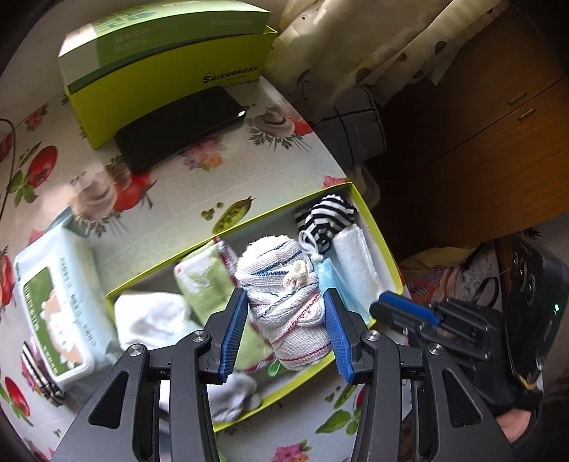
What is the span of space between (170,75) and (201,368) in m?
0.280

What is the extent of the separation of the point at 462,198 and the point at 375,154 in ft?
1.420

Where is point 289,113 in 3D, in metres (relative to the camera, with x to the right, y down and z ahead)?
(0.009, -0.184, 0.285)

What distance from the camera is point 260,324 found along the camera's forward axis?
0.379 feet

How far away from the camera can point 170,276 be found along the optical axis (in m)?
0.168

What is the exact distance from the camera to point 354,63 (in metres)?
0.280

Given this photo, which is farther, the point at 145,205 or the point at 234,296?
the point at 145,205

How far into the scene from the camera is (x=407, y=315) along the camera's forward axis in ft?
0.475

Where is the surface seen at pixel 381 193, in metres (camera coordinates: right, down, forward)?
(0.463, -0.210, 0.940)

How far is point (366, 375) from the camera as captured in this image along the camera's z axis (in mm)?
63

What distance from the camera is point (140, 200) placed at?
192 millimetres

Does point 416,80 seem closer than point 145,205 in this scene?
No

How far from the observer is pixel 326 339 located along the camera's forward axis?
112 mm

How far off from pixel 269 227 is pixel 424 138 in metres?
0.791

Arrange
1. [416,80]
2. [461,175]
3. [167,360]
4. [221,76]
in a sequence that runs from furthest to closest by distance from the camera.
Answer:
[461,175] > [416,80] > [221,76] > [167,360]

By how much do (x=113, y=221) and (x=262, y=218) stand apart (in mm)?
158

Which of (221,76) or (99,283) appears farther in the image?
(221,76)

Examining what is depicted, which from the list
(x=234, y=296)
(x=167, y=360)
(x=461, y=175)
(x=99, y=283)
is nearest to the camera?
(x=167, y=360)

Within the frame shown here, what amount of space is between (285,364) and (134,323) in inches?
4.60

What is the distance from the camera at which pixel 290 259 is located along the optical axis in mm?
118

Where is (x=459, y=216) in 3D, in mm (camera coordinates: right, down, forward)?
(738, -92, 694)

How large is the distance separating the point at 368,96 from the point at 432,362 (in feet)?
2.432

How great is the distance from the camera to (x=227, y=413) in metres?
0.137
